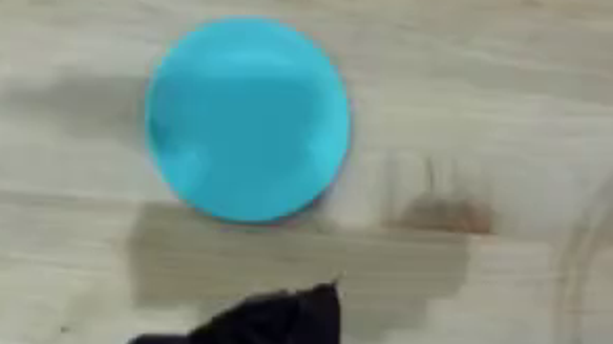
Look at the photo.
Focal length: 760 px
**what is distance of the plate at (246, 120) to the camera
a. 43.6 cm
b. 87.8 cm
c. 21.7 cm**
a

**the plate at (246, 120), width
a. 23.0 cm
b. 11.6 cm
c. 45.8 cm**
b

